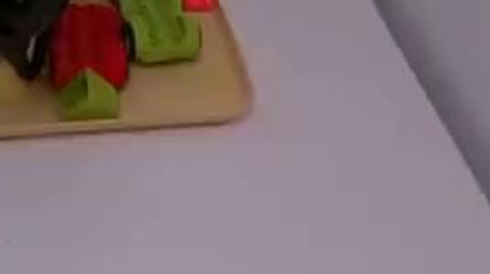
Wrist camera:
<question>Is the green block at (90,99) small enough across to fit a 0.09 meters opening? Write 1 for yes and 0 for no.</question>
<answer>1</answer>
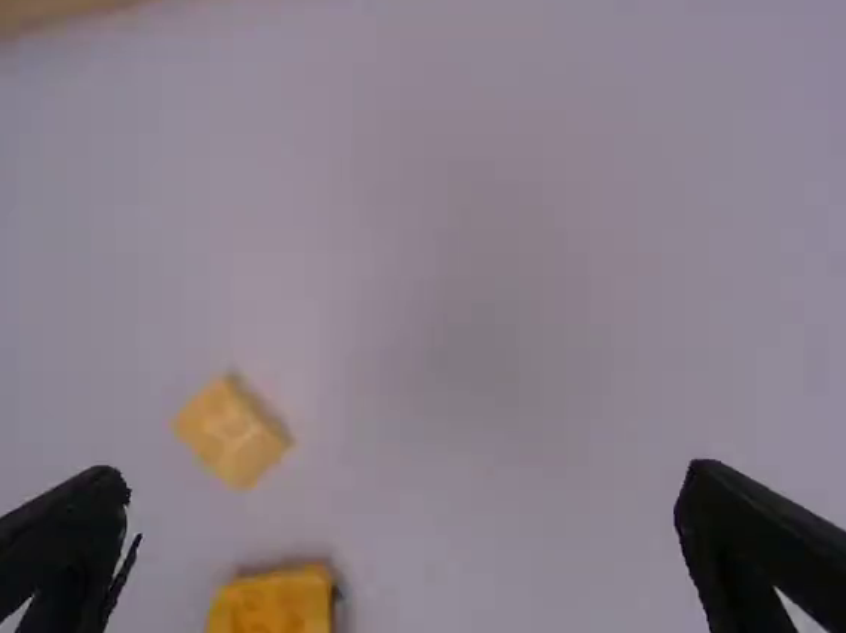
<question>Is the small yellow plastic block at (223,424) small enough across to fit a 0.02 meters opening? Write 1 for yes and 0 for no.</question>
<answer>0</answer>
